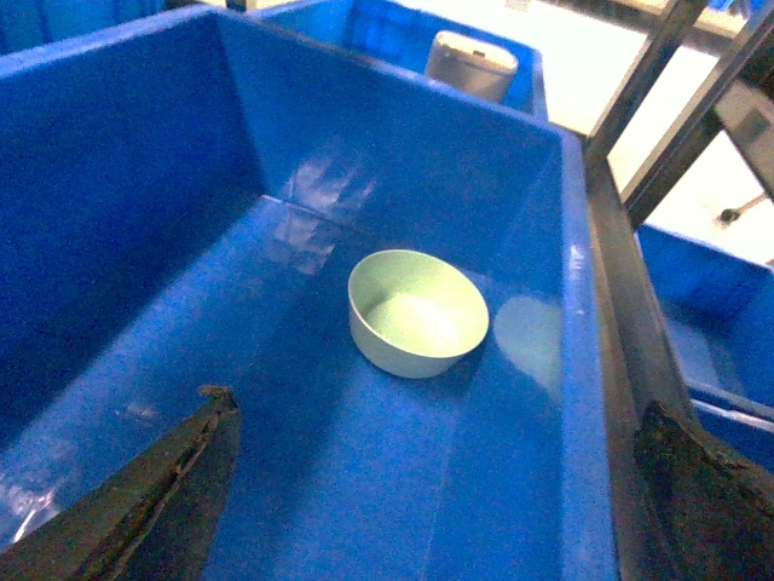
How far apart are the fingertips and the small pale mint-green plastic bowl?
Answer:
13.7 inches.
